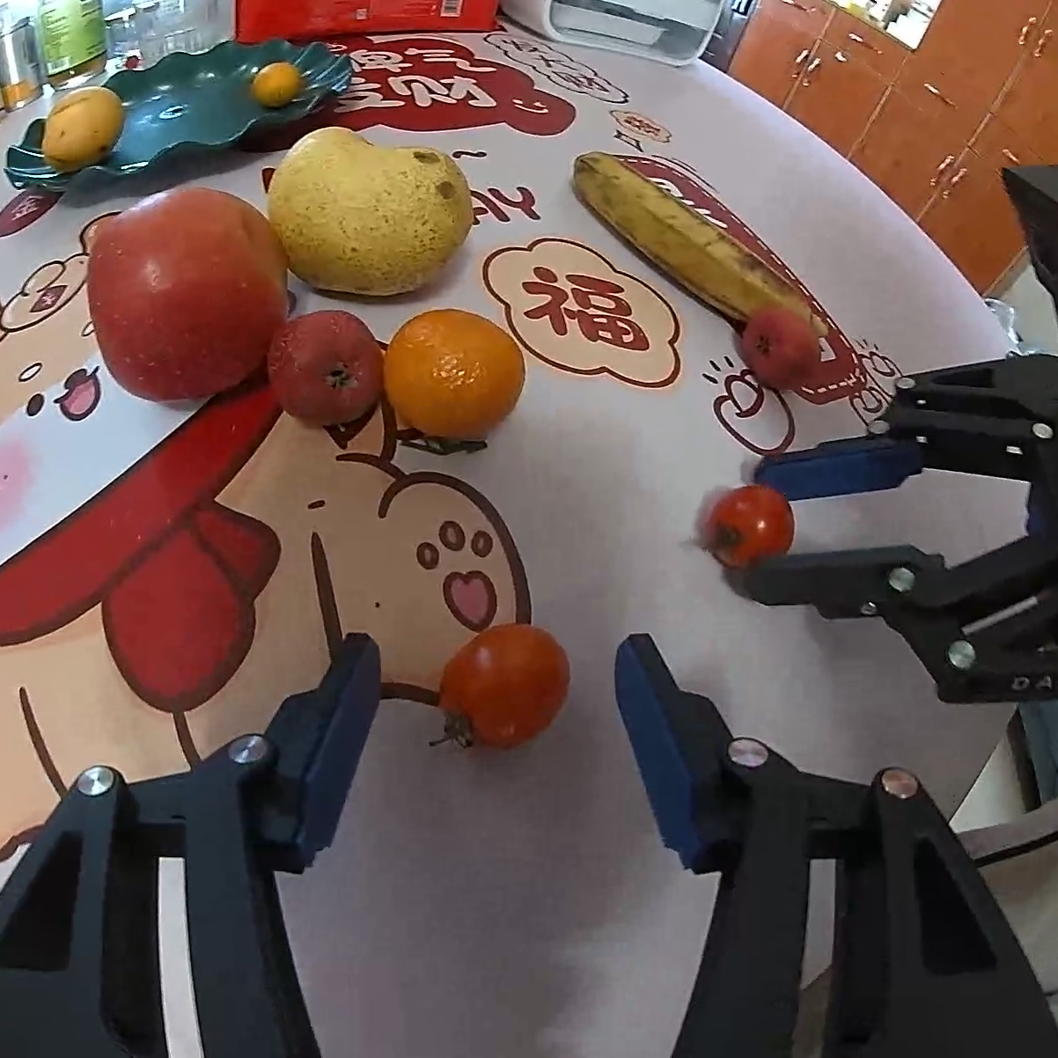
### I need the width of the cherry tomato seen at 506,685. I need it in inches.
Something like 1.1 in.

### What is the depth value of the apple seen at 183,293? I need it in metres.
About 0.111 m from the camera.

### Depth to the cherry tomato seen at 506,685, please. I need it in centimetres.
About 10.9 cm from the camera.

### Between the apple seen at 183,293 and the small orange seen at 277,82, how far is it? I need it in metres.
That's roughly 0.245 m.

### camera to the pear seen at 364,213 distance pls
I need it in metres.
About 0.141 m.

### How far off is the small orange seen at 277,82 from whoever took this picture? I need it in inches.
I'd estimate 9.2 in.

